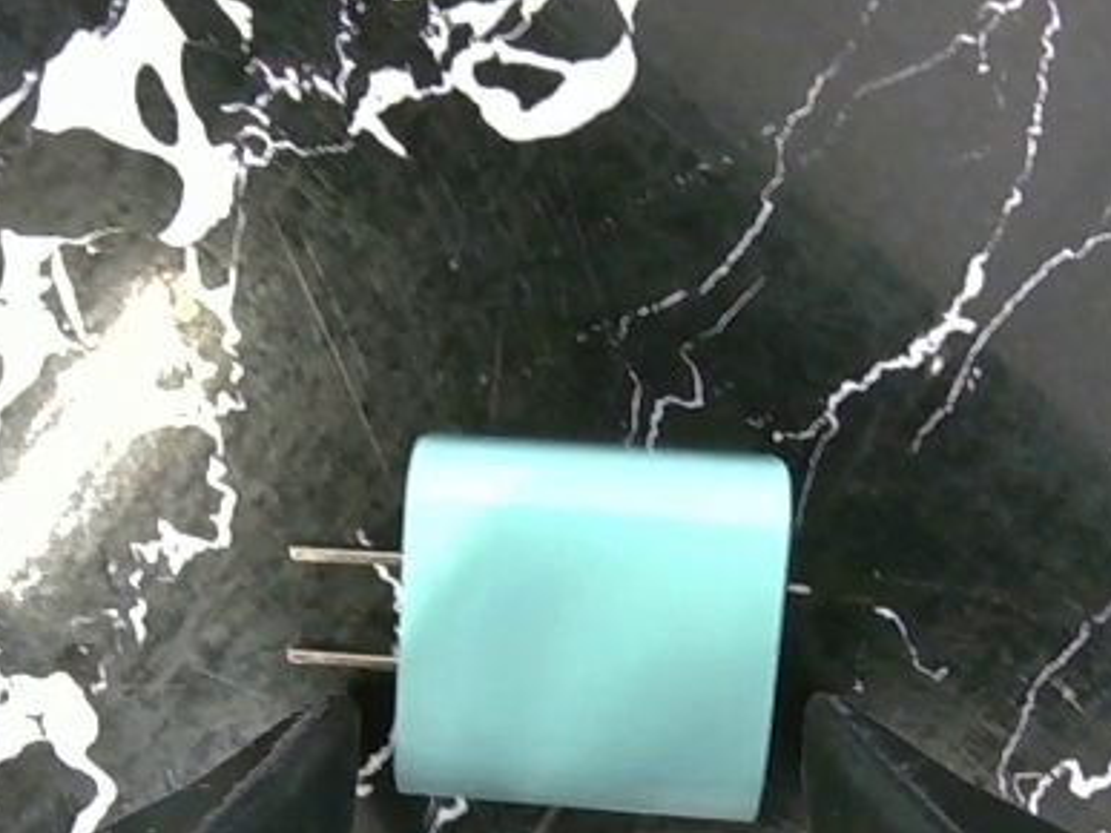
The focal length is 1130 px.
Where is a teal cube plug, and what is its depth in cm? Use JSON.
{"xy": [589, 630], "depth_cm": 12.3}
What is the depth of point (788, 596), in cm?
15.0
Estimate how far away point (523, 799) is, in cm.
12.9
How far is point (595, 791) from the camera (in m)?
0.126
